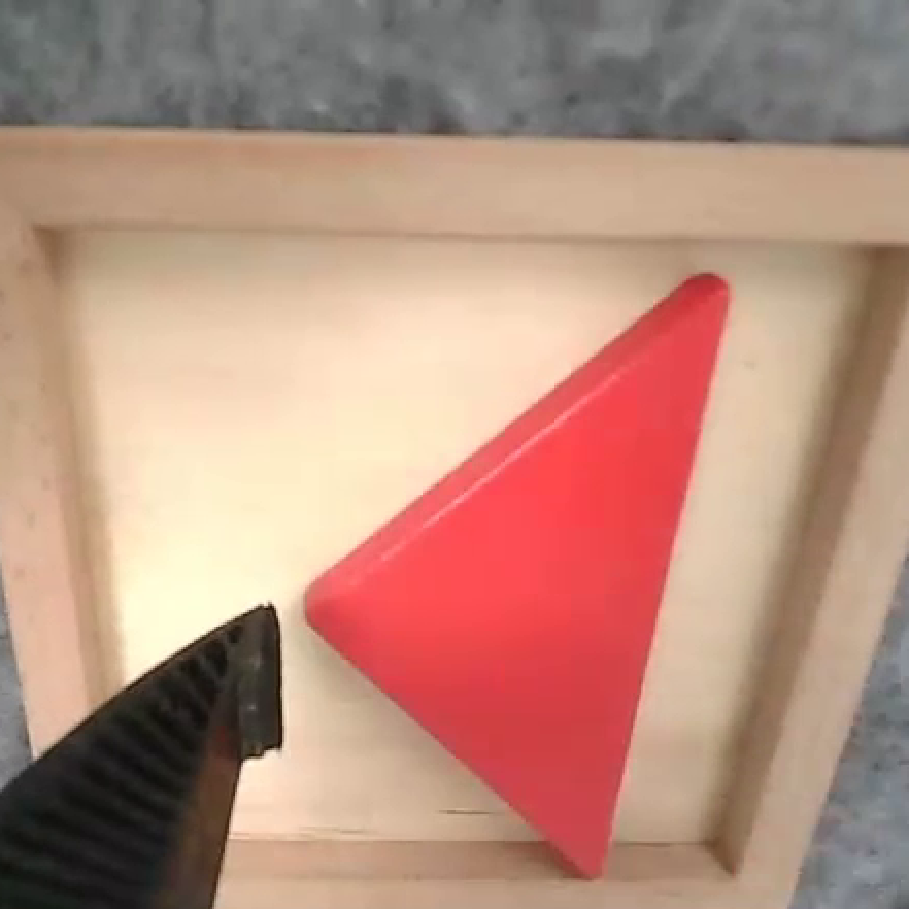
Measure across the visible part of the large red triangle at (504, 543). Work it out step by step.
Physical size ≈ 4.0 cm
Edges: (392, 518), (664, 579)
Size in pixels = √((664 − 392)² + (579 − 518)²) = 279 px
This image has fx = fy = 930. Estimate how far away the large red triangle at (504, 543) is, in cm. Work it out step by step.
Depth = focal length × physical size / size in pixels = 930 × 4.0 / 279 = 13.3 cm
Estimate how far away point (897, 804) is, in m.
0.16
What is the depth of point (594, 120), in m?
0.11
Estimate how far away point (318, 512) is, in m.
0.13
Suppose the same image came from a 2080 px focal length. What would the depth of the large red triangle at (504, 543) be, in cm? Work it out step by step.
Depth = focal length × physical size / size in pixels = 2080 × 4.0 / 279 = 29.8 cm
